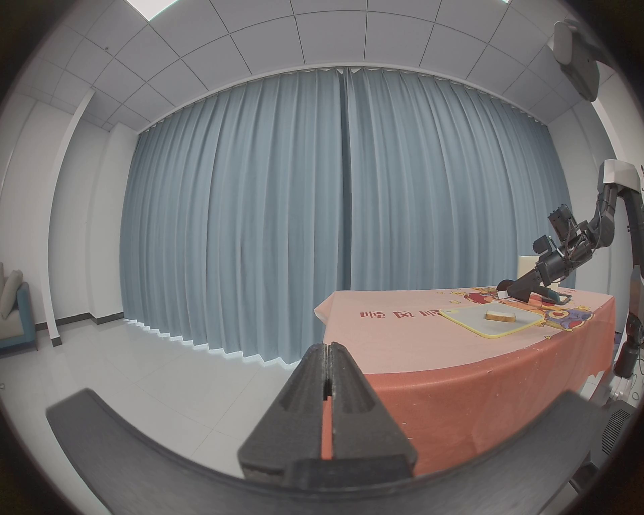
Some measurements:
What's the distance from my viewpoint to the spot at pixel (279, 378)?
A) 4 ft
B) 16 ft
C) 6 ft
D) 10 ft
A
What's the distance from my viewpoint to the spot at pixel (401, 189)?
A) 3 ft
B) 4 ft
B
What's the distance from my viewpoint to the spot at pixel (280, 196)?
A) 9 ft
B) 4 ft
B
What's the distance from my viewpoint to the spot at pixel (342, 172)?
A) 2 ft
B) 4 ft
B
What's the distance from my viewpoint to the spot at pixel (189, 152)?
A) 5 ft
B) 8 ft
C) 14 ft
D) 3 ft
A
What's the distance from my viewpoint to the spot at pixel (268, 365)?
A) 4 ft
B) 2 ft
A
